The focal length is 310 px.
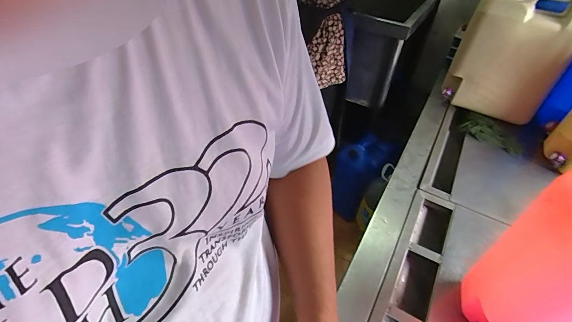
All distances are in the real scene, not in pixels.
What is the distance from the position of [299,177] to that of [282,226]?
0.063m

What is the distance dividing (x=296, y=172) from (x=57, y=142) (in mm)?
252

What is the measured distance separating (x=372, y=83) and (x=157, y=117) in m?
1.305

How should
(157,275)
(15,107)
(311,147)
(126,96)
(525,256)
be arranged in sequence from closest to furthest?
1. (15,107)
2. (126,96)
3. (157,275)
4. (311,147)
5. (525,256)

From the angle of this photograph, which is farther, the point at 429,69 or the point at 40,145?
the point at 429,69

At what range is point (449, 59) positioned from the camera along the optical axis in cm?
133.4

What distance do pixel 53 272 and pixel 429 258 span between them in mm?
741

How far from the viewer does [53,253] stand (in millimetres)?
164

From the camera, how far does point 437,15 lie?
58.84 inches

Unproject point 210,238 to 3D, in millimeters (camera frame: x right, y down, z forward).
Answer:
(-63, 65, 260)

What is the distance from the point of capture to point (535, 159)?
964mm

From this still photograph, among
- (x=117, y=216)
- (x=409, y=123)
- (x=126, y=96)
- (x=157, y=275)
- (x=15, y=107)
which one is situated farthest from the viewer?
(x=409, y=123)

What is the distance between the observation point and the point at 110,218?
19.1 cm

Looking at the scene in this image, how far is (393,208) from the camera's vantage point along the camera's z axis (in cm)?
81.8

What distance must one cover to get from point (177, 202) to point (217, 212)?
3.3cm

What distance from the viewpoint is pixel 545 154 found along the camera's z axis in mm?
970

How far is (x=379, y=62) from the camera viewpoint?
1.297 meters

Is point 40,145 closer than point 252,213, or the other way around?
point 40,145

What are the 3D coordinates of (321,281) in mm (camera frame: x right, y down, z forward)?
(39, 129, 330)

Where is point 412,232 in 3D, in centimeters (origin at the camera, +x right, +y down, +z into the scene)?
(32.3, 18.1, 77.6)

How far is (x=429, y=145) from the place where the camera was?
1012mm

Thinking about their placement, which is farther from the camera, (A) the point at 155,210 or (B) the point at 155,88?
(A) the point at 155,210

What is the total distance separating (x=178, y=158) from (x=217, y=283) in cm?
12.2
